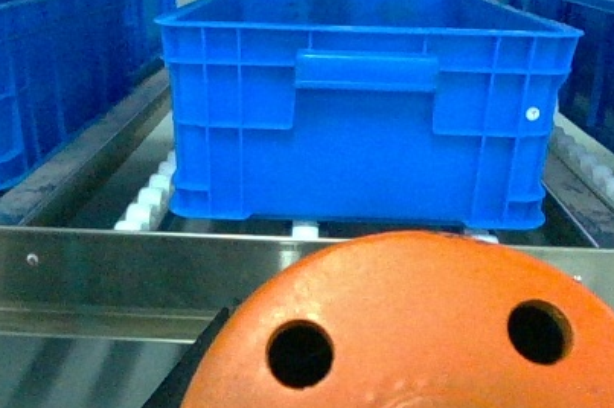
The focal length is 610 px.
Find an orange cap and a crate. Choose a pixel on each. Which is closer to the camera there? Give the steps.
Orange cap: at (451, 401), depth ≈ 7.0 cm
Crate: at (364, 99), depth ≈ 44.9 cm
Comparison: 7.0 < 44.9
Answer: orange cap
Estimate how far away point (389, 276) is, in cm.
7.9
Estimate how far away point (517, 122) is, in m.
0.46
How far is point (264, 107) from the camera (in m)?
0.46
